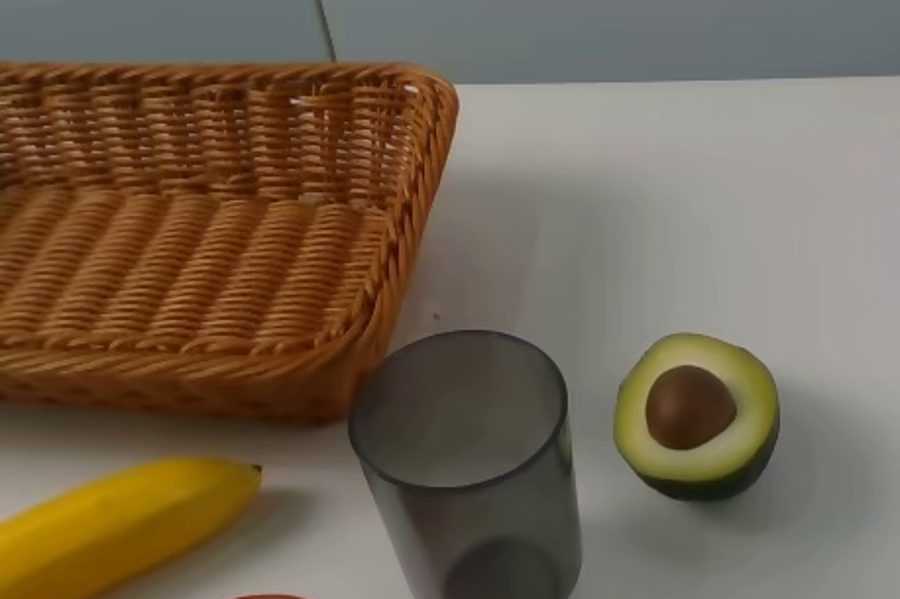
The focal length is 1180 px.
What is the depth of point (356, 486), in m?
0.479
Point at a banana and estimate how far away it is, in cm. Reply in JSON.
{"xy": [109, 533], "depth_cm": 43.4}
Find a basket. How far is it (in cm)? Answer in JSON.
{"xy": [293, 381], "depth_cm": 47.1}
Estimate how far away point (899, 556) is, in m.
0.442
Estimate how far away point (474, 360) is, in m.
0.393
